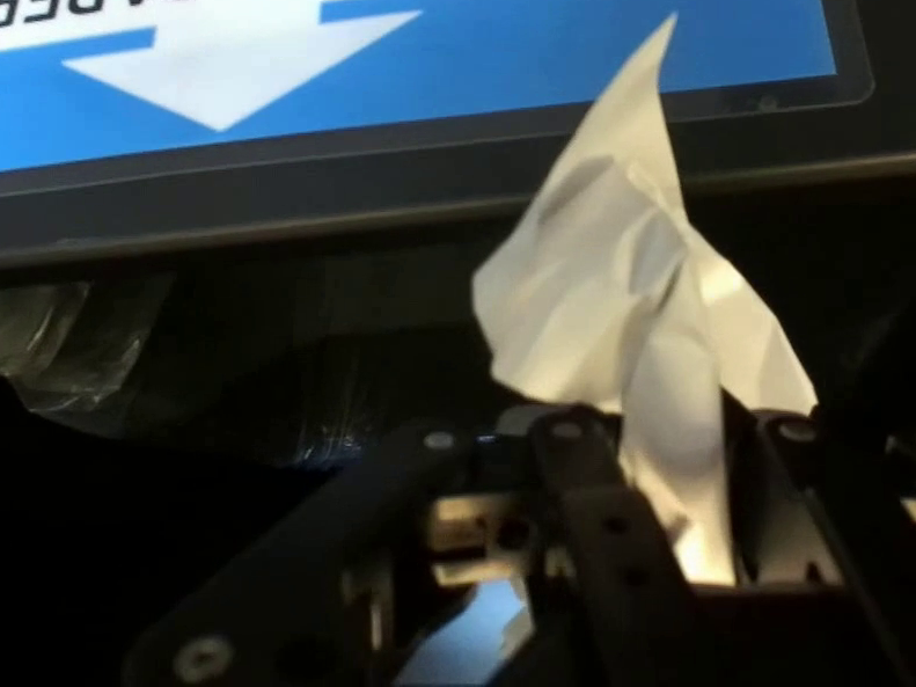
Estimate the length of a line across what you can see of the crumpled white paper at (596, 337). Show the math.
Physical size ≈ 4.9 cm
Endpoints: (493, 376), (747, 282)
Size in pixels = √((747 - 493)² + (376 - 282)²) = 271 px
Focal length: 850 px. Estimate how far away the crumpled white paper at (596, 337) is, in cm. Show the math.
Distance from the camera = focal length × physical size / size in pixels = 850 × 4.9 / 271 = 15.4 cm
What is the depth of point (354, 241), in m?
0.199
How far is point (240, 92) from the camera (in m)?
0.207
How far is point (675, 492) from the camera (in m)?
0.136
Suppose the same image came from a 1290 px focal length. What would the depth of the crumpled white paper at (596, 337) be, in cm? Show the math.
Distance from the camera = focal length × physical size / size in pixels = 1290 × 4.9 / 271 = 23.3 cm
